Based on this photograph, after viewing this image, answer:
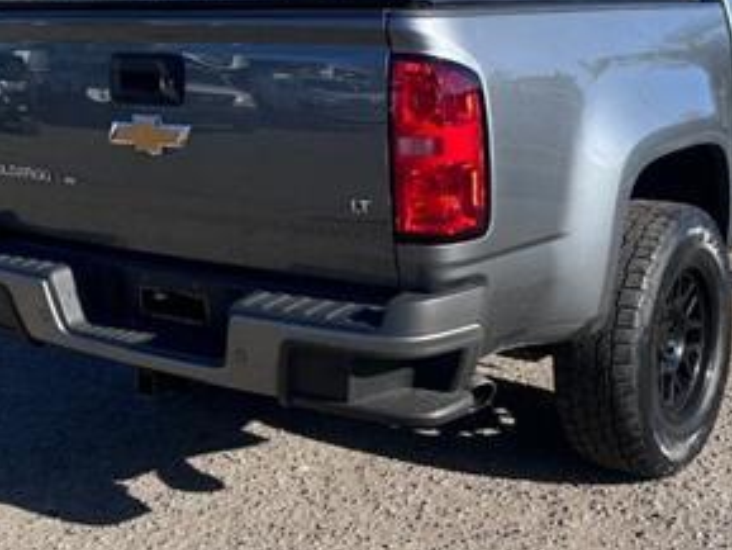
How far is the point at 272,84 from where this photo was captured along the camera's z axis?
308 centimetres

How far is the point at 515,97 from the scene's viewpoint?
9.83 feet

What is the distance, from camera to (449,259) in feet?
9.64

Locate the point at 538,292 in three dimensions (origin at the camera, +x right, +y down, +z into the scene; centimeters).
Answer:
(45, 4, 316)

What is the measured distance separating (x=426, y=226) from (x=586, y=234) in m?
0.55

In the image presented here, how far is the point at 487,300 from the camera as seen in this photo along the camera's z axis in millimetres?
3029

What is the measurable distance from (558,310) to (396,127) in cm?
71

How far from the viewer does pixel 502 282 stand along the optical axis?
10.0 ft

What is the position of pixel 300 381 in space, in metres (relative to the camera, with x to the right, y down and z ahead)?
(-0.16, 0.26, 3.06)

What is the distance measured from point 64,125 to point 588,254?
158 centimetres

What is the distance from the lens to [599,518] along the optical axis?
11.9 ft

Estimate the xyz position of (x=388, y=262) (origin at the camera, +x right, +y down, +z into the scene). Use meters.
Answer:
(0.06, -0.03, 3.00)

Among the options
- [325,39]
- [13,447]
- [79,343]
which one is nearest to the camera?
[325,39]

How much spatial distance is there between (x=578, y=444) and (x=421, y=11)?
1.52 metres

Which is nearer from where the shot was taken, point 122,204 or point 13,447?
point 122,204

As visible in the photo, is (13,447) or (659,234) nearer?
(659,234)

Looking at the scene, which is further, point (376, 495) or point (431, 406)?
point (376, 495)

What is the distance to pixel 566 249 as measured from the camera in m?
3.20

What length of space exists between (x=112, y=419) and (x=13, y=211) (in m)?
0.99

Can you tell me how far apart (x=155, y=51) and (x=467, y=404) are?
4.15ft

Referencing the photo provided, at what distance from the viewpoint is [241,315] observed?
10.1 feet

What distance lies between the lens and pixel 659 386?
3772mm

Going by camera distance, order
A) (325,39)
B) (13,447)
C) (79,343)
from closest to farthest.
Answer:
(325,39)
(79,343)
(13,447)
